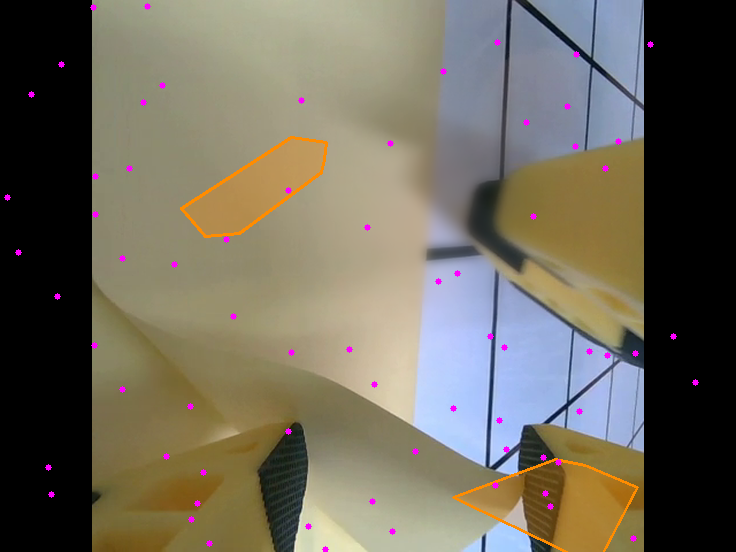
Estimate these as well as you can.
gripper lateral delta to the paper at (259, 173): 3.4 cm left
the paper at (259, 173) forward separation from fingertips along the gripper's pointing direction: 3.1 cm
